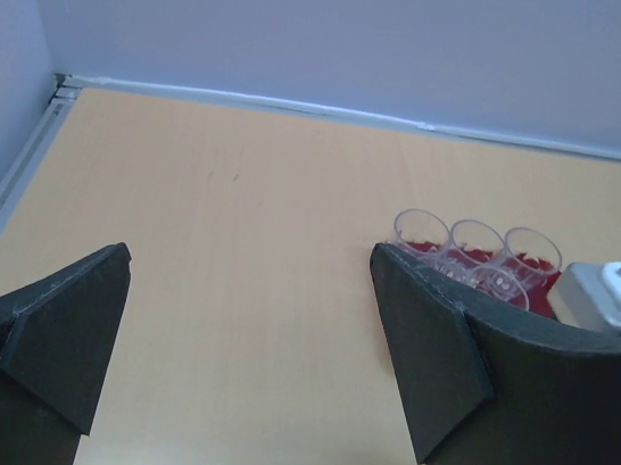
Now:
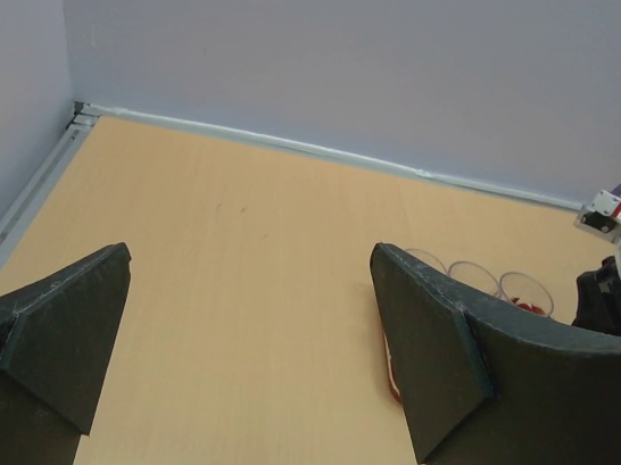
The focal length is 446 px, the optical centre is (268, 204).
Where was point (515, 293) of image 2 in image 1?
[522, 249]
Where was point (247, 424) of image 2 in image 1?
[246, 399]
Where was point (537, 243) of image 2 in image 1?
[546, 195]
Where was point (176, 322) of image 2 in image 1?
[171, 299]
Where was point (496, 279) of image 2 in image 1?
[501, 236]
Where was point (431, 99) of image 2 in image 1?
[431, 47]
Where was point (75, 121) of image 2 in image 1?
[57, 94]
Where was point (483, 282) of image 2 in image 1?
[488, 239]
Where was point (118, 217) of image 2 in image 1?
[107, 194]
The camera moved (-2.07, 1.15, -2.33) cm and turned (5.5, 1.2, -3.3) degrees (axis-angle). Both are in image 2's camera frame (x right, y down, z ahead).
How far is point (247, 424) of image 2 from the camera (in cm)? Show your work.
Same point in image 1: (246, 399)
Lens distortion: small
Without the rotation = (246, 399) rotated by (-5.5, -1.2, 3.3) degrees = (222, 451)
Shift in y = 451 - 424 = 27 px
Pixels from centre = 451 - 204 = 247 px
Depth = (focal length * move down - pixels from centre * move ahead) / shift = (446 * 1.15 - 247 * (-2.33)) / 27 = (512.9 - (-575.51)) / 27 = 1088.41 / 27 = 40.3 cm
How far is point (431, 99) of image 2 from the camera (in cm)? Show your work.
Same point in image 1: (431, 47)
Lens distortion: small
Without the rotation = (431, 47) rotated by (-5.5, -1.2, 3.3) degrees = (423, 104)
Shift in x = 423 - 431 = -8 px, too small to triangulate
Estimated depth: about 71.2 cm
